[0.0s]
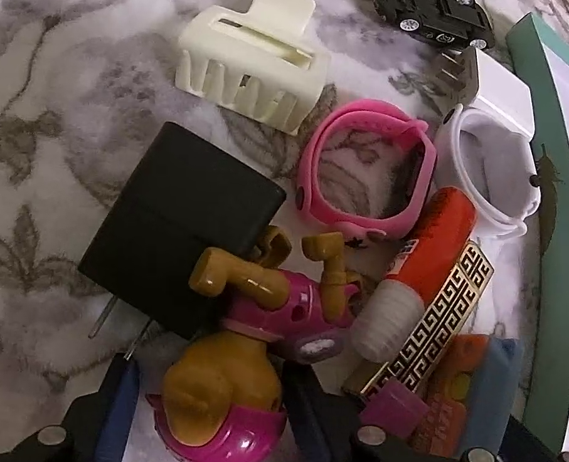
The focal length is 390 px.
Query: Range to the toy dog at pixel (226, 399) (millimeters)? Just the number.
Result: 84
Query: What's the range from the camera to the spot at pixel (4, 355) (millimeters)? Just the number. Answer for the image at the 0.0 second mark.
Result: 100
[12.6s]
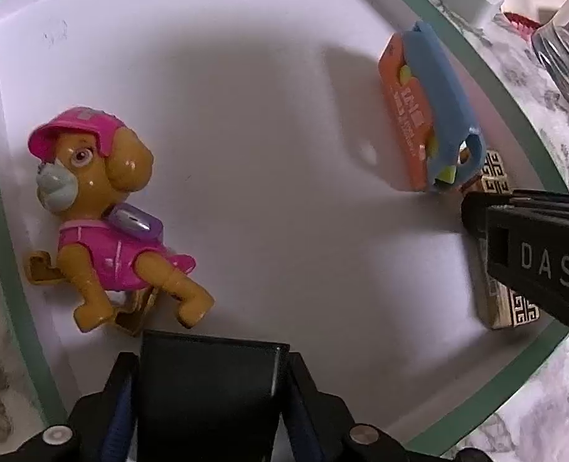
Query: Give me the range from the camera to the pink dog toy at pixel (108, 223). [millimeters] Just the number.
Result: 110
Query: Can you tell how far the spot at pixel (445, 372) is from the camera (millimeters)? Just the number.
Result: 140
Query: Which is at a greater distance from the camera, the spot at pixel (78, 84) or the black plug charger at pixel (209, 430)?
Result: spot at pixel (78, 84)
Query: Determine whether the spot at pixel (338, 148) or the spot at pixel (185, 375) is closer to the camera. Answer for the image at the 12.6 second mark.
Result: spot at pixel (185, 375)
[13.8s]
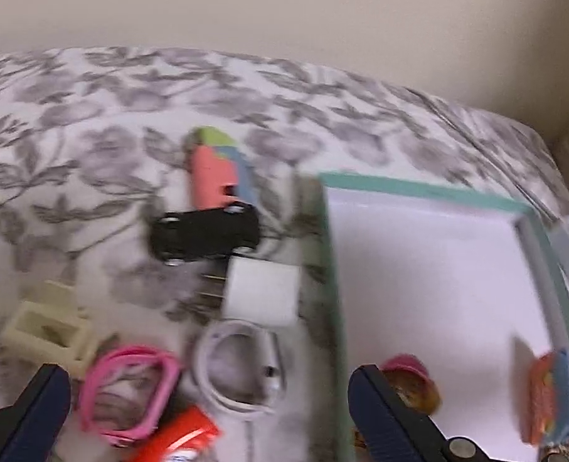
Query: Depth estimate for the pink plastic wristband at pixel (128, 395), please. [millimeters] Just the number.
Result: 195
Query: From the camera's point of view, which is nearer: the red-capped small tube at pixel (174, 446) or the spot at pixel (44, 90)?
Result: red-capped small tube at pixel (174, 446)
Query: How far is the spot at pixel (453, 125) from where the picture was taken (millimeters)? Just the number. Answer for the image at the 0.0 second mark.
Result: 156
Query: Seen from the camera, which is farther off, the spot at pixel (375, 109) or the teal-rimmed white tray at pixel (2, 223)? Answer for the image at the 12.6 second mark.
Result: spot at pixel (375, 109)
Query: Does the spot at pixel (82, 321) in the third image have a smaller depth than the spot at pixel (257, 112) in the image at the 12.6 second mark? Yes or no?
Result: no
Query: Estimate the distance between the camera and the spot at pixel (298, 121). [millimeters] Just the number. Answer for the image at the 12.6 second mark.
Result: 165
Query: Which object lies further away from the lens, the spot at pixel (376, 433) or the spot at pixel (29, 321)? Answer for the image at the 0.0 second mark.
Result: spot at pixel (29, 321)
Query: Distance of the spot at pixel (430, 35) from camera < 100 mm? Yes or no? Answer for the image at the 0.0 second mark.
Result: no
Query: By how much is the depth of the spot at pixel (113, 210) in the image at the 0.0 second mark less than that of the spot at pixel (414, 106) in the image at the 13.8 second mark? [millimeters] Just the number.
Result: 337
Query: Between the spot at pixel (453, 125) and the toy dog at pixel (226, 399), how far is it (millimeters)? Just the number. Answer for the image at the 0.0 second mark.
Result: 144
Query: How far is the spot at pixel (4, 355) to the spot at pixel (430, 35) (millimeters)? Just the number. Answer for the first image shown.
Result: 241
